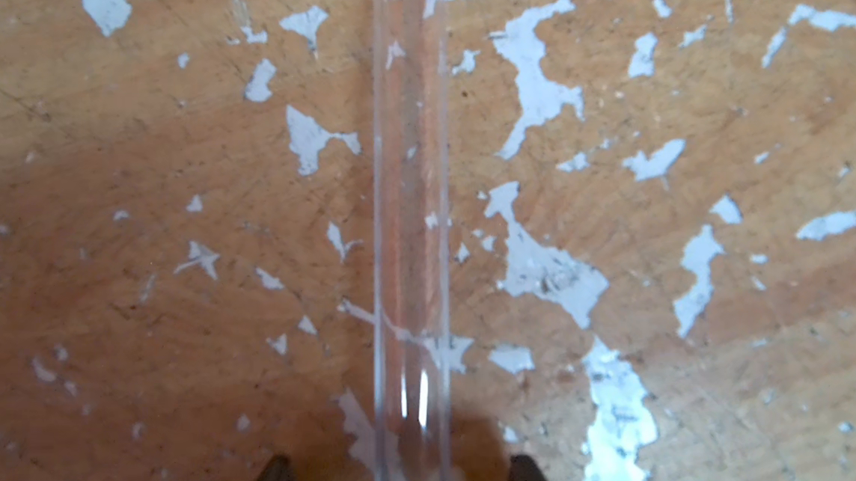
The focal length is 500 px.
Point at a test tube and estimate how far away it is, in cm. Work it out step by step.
Pixel: (408, 150)
Edge pixels: (373, 220), (450, 219)
Size in the image = √((450 - 373)² + (220 - 219)²) = 77 px
Real size ≈ 1.5 cm
Depth = focal length × real size / size in the image = 500 × 1.5 / 77 = 9.7 cm
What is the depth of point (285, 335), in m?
0.10
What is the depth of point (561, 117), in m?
0.11
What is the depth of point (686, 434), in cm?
10.2
